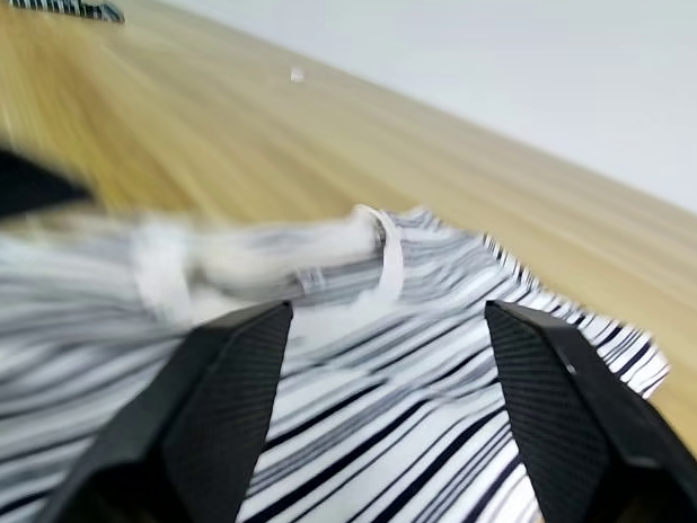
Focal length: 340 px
The spot at (x=244, y=140) has a depth from the camera of 38.7 cm.
The camera sees the spot at (x=82, y=349) at a depth of 16.6 cm.
Out of the spot at (x=431, y=337) and the spot at (x=678, y=294), the one further from the camera is the spot at (x=678, y=294).
